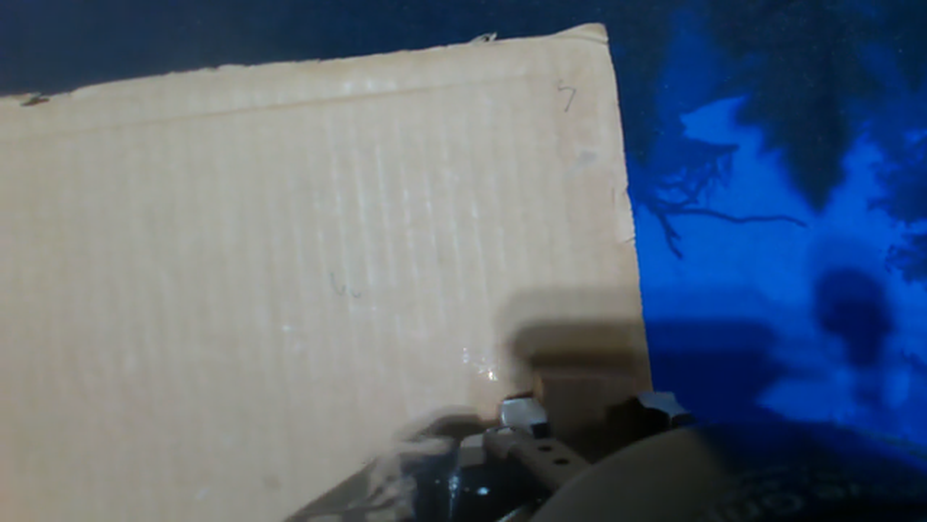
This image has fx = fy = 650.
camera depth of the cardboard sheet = 23.1cm
